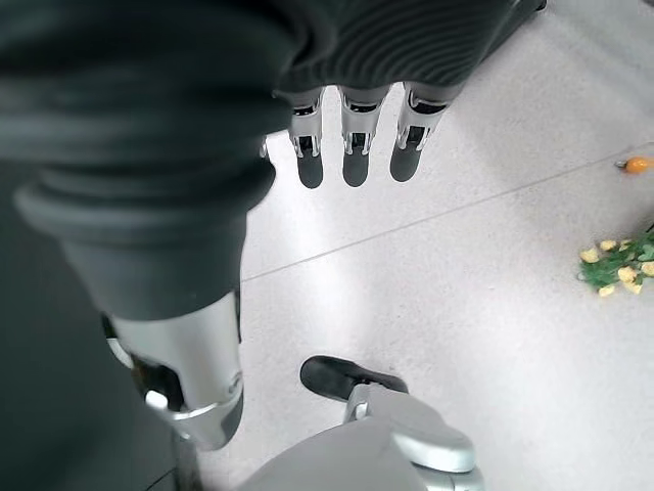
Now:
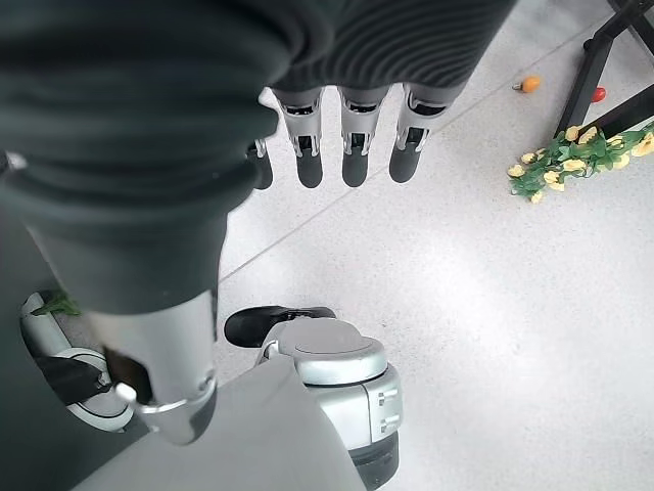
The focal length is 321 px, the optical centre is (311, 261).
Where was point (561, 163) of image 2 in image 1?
[641, 262]
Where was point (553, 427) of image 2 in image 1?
out of view
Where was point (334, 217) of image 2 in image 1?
[375, 248]
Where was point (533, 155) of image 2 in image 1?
[615, 245]
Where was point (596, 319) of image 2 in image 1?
[636, 446]
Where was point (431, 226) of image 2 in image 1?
[473, 286]
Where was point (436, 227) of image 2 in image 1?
[478, 288]
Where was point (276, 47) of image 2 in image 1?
on the gripper
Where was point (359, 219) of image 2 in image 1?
[399, 257]
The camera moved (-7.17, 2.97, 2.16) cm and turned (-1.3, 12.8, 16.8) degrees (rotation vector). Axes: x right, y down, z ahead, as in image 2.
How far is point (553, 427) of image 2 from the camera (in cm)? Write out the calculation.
In image 1: out of view, so can't triangulate
Depth by eye ≈ 57.9 cm
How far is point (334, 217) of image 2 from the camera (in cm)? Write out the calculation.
In image 1: (375, 248)
Lens distortion: small
With the camera's turn undone = (375, 248) rotated by (1.3, -12.8, -16.8) degrees = (296, 234)
Disparity in x = 296 − 334 = -38 px
Pixels from centre = 296 − 311 = -15 px
Depth = (focal length × move right − pixels from centre × move ahead) ÷ disparity = (321 × (-7.17) − (-15) × 2.16) ÷ (-38) = (-2301.57 − (-32.4)) ÷ (-38) = -2269.17 ÷ (-38) = 59.7 cm
